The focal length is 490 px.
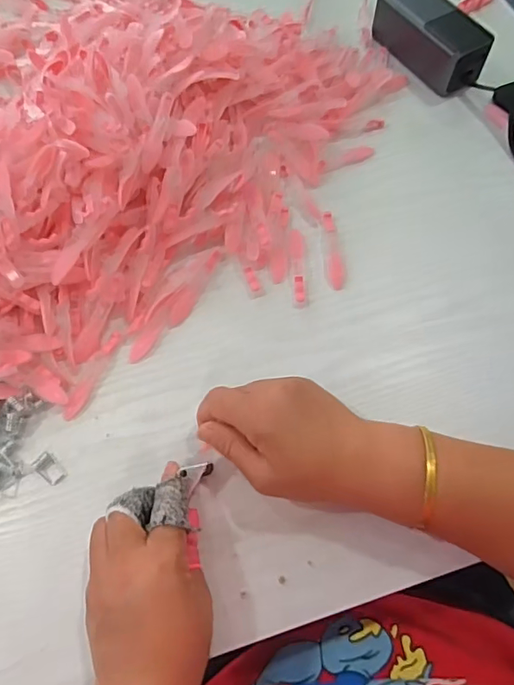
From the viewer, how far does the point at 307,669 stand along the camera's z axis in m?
0.358

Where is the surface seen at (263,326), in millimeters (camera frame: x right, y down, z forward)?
(6, -14, 401)

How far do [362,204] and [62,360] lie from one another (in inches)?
11.78

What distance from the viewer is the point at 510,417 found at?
0.372 metres

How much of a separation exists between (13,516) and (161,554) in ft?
0.435

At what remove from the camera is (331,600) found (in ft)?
1.063

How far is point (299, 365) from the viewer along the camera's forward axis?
0.396 meters

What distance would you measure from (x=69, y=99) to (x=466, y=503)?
441 mm

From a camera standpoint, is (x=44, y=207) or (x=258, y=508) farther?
(x=44, y=207)

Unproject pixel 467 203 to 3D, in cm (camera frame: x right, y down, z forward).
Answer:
(19.3, -12.8, 44.5)

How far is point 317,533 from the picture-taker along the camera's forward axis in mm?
344

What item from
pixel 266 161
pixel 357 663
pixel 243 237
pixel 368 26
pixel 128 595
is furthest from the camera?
pixel 368 26

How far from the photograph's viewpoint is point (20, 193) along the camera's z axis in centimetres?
38.8

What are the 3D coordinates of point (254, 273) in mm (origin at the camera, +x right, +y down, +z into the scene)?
(-2, -60, 419)

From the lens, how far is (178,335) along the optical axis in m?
0.400

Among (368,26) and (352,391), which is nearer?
(352,391)

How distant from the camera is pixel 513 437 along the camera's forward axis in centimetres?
36.4

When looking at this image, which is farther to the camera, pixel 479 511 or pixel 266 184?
pixel 266 184

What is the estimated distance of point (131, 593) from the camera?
0.890 feet

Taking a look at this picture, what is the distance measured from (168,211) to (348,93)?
0.774 ft

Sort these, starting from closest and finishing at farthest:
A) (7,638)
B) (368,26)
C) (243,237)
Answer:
(7,638) < (243,237) < (368,26)

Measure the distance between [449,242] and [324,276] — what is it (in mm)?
116

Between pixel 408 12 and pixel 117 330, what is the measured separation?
17.07 inches
